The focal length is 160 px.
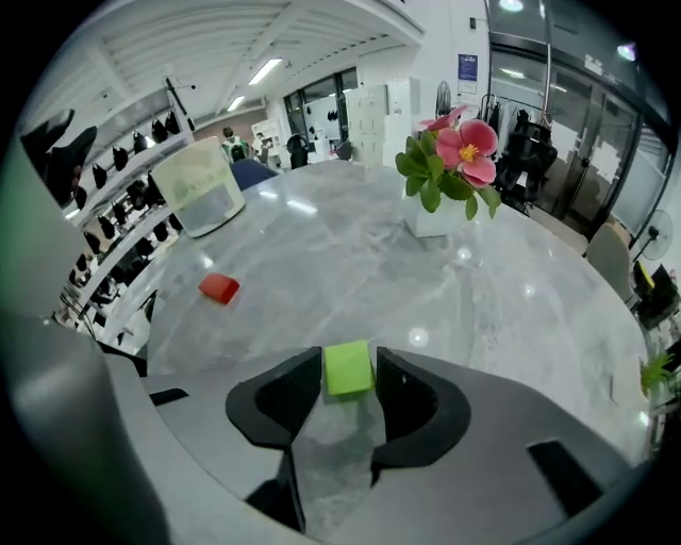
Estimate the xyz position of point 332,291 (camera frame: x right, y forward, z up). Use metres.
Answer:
(-0.017, 0.169, -0.021)

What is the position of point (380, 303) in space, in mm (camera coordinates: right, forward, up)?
(30, 153, -31)

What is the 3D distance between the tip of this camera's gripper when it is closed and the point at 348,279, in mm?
83

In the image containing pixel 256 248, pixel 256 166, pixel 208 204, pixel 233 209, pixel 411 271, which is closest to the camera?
pixel 411 271

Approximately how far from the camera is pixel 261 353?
5.10 inches

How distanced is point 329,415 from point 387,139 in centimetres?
339.5

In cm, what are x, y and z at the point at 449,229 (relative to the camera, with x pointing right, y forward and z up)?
(13.8, 19.7, 5.8)

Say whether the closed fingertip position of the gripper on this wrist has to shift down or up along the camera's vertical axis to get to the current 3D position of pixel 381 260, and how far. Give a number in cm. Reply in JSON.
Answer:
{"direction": "up", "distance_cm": 6.7}

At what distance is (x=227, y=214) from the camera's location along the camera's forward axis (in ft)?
1.035

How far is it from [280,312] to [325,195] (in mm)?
278

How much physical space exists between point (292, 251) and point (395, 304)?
0.155 metres

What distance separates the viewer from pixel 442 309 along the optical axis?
140mm

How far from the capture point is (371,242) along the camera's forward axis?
213 mm

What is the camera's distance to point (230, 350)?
0.132 meters

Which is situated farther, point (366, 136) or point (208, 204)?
point (366, 136)

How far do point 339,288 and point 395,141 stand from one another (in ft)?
10.481

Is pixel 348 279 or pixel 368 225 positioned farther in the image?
pixel 368 225

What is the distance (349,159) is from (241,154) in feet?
7.234

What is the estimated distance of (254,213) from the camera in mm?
329

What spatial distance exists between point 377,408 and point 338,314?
0.281 feet

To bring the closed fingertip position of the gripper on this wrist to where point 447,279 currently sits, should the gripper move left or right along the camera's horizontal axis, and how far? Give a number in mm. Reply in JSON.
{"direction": "right", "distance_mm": 115}

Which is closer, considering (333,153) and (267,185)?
(267,185)

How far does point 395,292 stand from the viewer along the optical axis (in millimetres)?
159

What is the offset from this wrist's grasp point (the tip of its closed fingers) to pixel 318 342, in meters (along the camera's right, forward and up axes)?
(-0.020, 0.028, -0.010)

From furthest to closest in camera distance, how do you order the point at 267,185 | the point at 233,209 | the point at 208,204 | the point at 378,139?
the point at 378,139
the point at 267,185
the point at 233,209
the point at 208,204

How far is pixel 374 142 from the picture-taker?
2.576m

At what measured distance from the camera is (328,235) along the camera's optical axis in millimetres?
233
